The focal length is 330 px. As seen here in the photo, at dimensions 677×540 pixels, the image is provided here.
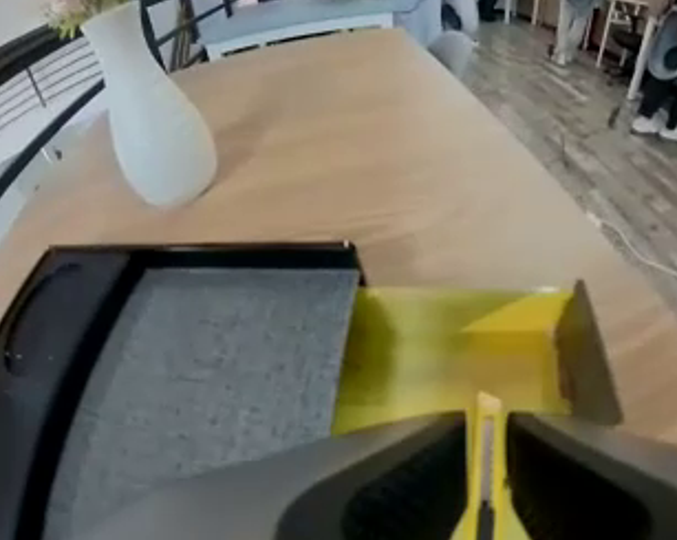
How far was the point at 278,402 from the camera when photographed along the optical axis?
0.492 ft

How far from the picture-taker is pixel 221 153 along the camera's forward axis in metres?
0.471

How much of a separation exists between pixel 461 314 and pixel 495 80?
2.955 meters

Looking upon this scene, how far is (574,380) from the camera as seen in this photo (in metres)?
0.144

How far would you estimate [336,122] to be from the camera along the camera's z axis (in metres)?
0.454

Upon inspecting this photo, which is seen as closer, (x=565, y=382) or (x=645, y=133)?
(x=565, y=382)

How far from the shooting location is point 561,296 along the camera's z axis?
0.154 meters

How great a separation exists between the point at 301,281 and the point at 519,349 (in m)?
0.137

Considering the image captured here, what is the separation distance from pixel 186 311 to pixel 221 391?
0.060 meters

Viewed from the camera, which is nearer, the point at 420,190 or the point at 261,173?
the point at 420,190

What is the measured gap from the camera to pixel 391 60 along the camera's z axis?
602 millimetres

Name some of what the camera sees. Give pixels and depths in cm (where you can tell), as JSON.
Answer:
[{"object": "open yellow box", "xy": [426, 360], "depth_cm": 20.2}, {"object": "slim yellow utility knife", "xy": [479, 490]}]

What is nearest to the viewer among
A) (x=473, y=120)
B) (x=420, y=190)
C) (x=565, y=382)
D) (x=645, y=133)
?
(x=565, y=382)

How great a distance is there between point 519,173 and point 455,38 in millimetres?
483

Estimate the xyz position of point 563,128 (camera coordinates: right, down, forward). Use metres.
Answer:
(1.380, -0.940, 1.684)

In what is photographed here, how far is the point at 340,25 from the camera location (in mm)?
1203

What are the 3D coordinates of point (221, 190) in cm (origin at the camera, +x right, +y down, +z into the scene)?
(-13.9, -8.9, 40.6)

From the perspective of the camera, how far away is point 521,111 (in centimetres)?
191.3
